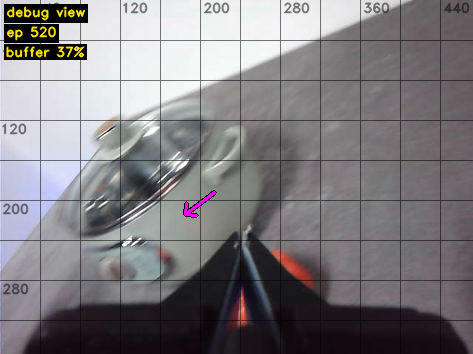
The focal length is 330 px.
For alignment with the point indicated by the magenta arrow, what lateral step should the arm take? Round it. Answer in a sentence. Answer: The off-center distance of the point indicated by the magenta arrow from the gripper centerline is 2in left.
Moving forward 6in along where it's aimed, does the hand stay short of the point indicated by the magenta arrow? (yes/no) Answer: Yes.
